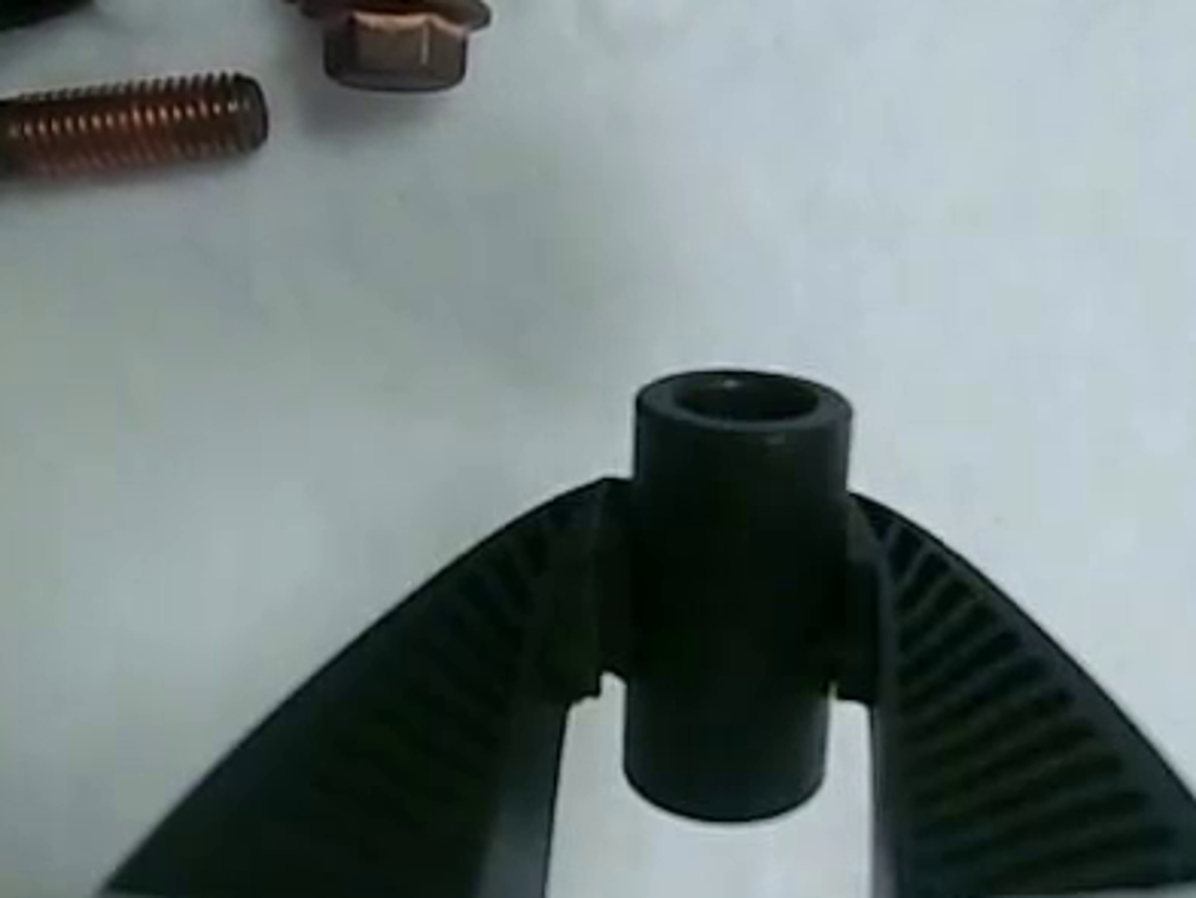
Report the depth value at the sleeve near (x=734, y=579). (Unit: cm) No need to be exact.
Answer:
12 cm
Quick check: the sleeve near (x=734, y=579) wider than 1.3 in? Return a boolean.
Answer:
false
